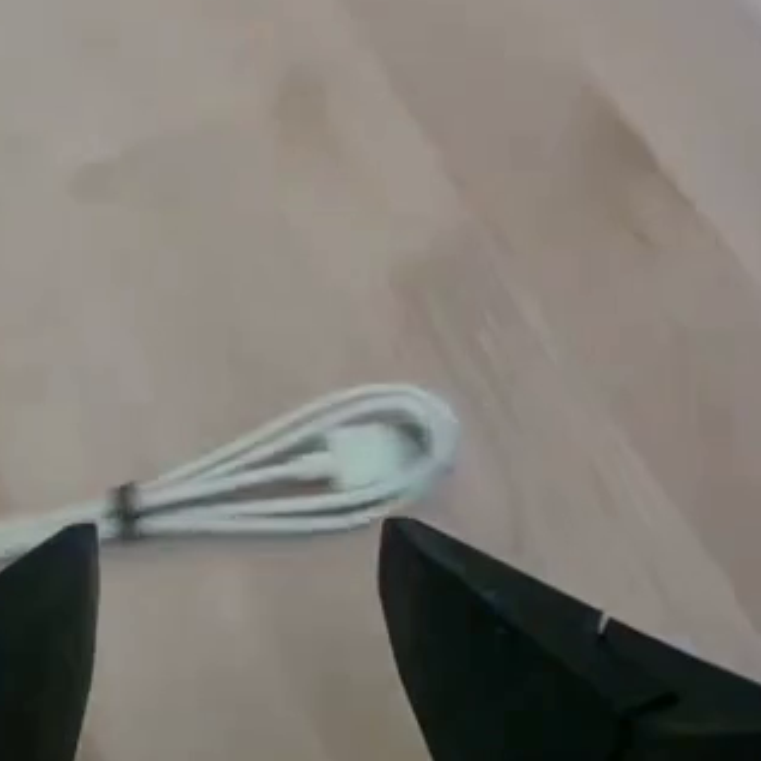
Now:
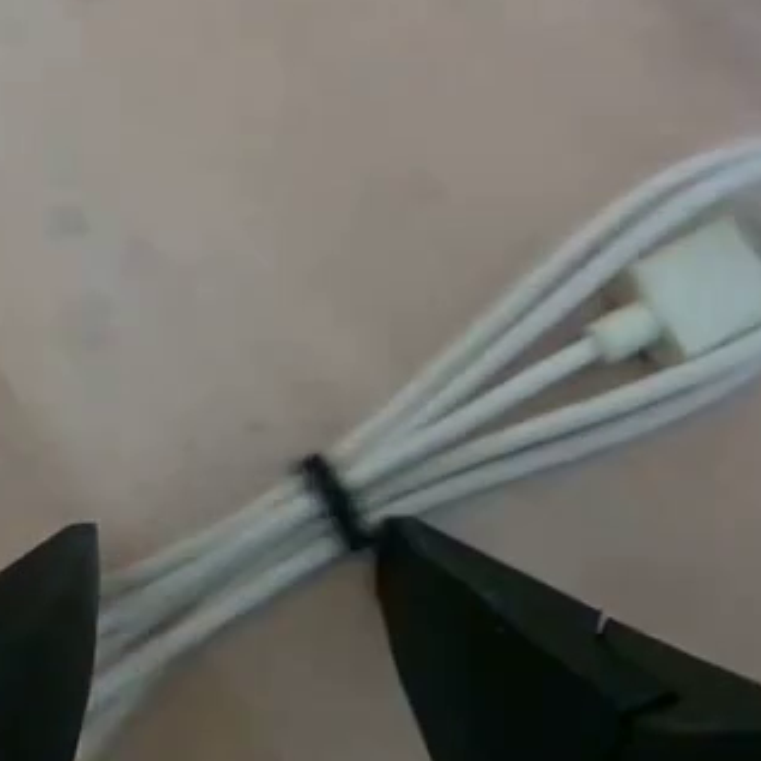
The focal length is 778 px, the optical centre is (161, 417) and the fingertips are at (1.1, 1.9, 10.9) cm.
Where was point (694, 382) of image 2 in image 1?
[341, 502]
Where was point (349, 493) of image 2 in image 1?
[138, 509]
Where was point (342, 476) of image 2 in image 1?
[138, 499]
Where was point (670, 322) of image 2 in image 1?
[339, 468]
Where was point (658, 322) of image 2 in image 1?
[333, 466]
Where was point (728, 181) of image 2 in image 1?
[380, 404]
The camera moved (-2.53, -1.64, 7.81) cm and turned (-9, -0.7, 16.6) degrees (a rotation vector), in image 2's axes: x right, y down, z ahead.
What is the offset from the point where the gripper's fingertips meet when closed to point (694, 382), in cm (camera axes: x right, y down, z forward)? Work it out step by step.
Same point in image 1: (341, 502)
Lens distortion: small
With the camera's turn undone = (341, 502) rotated by (9, 0.7, -16.6) degrees = (350, 325)
Parallax in x = 350 - 694 = -344 px
Pixels from centre = 350 - 161 = 189 px
Depth = (focal length * move right - pixels from centre * move ahead) / parallax = (778 * (-2.53) - 189 * 7.81) / (-344) = (-1968.34 - 1476.09) / (-344) = -3444.43 / (-344) = 10.0 cm
Right of the camera = (x - centre x) * depth / focal length = (694 - 161) * 10.0 / 778 = 6.9 cm
Down from the camera = (y - centre y) * depth / focal length = (382 - 417) * 10.0 / 778 = -0.4 cm
From the fingertips = (right, down, depth) - fingertips = (6.9, -0.4, 10.0) - (1.1, 1.9, 10.9) = (5.8, -2.3, -0.9) cm
If I closed now, would that point be between the fingertips? no
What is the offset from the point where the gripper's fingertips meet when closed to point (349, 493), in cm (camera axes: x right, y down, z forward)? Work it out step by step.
Same point in image 1: (138, 509)
Lens distortion: small
With the camera's turn undone = (138, 509) rotated by (9, 0.7, -16.6) degrees = (157, 389)
Parallax in x = 157 - 349 = -192 px
Pixels from centre = 157 - 161 = -4 px
Depth = (focal length * move right - pixels from centre * move ahead) / parallax = (778 * (-2.53) - (-4) * 7.81) / (-192) = (-1968.34 - (-31.24)) / (-192) = -1937.1 / (-192) = 10.1 cm
Right of the camera = (x - centre x) * depth / focal length = (349 - 161) * 10.1 / 778 = 2.4 cm
Down from the camera = (y - centre y) * depth / focal length = (493 - 417) * 10.1 / 778 = 1.0 cm
From the fingertips = (right, down, depth) - fingertips = (2.4, 1.0, 10.1) - (1.1, 1.9, 10.9) = (1.3, -0.9, -0.8) cm
If I closed now, would that point be between the fingertips? maybe
